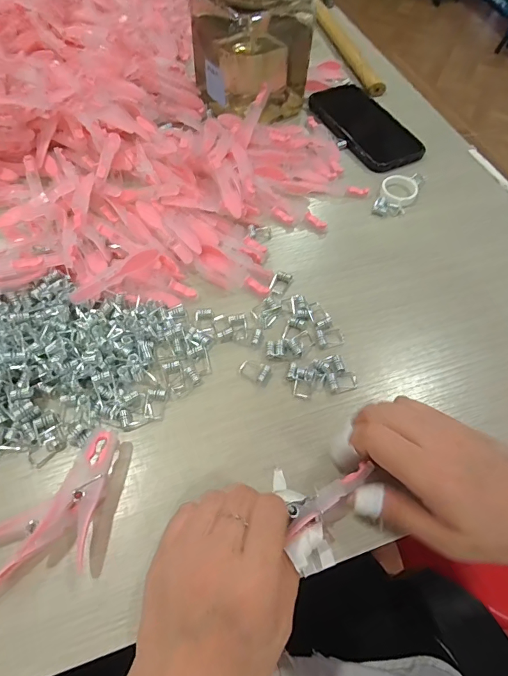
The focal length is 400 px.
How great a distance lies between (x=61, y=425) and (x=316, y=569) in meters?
0.19

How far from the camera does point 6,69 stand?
437mm

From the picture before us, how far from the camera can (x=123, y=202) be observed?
38.6 cm

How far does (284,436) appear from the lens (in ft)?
0.93

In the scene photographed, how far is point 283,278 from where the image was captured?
35.5 centimetres

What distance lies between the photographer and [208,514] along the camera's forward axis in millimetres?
224

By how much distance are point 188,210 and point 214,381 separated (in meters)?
0.17

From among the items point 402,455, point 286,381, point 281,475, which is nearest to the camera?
point 402,455

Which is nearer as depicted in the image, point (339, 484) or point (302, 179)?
point (339, 484)

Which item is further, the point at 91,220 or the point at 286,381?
the point at 91,220

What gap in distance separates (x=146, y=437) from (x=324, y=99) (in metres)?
0.47

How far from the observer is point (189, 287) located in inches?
13.54

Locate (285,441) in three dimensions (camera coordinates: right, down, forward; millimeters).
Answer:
(22, 73, 282)

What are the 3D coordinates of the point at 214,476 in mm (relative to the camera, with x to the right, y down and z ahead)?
(-27, 95, 275)

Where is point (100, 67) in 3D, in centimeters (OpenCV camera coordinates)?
(-17.9, -31.7, 47.0)

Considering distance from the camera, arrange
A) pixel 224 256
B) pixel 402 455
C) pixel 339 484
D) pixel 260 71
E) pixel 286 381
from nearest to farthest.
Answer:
pixel 402 455 < pixel 339 484 < pixel 286 381 < pixel 224 256 < pixel 260 71

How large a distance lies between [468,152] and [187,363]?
40.6 cm

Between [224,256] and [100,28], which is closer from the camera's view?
[224,256]

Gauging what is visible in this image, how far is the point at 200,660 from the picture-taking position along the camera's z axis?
18.6 cm

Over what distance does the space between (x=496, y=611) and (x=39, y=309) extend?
2.029ft

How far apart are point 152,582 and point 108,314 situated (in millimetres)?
194

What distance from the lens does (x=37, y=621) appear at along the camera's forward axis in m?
0.23

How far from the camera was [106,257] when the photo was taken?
0.35 metres
